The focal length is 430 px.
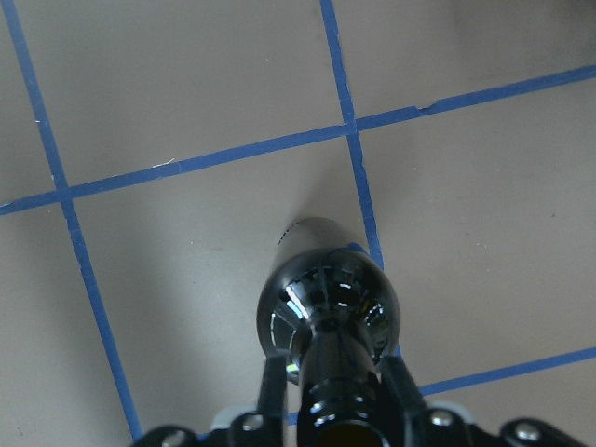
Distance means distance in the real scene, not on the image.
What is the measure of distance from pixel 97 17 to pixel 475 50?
29.8 cm

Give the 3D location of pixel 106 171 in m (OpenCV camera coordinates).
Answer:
(-0.161, -0.040, 0.352)

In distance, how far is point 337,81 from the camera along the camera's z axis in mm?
343

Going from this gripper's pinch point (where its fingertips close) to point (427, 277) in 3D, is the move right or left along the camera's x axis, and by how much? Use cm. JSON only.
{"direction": "right", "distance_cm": 9.5}

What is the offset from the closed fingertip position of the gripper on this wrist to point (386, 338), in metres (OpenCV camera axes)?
(0.028, -0.004, 0.045)

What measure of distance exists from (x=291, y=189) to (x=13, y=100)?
233 millimetres

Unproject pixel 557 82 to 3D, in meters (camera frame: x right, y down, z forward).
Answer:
(0.205, -0.111, 0.346)

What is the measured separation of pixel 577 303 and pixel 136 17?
1.434 feet

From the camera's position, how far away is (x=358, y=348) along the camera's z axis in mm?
159

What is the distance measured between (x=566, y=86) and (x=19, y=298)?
0.489m

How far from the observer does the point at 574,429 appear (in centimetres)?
39.1

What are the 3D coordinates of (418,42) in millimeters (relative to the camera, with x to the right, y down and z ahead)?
(91, -141, 340)

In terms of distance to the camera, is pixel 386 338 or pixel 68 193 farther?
pixel 68 193

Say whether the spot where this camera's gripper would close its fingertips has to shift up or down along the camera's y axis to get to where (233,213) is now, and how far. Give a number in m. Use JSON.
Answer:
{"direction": "up", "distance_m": 0.066}

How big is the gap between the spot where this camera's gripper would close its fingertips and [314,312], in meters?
0.037

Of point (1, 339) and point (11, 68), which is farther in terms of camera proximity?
point (1, 339)

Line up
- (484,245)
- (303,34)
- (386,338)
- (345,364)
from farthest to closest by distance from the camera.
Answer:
(484,245) → (303,34) → (386,338) → (345,364)

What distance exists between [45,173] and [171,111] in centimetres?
11.7

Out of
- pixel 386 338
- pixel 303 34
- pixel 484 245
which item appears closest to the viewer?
pixel 386 338

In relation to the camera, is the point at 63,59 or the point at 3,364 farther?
the point at 3,364

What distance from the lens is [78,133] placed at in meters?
0.347

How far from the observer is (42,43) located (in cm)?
33.6

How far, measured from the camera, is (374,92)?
345 mm

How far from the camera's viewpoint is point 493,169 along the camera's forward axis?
0.355 metres

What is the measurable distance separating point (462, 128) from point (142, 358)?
335 mm

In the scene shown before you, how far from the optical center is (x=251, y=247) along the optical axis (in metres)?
0.362

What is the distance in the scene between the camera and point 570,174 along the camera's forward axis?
0.357 m
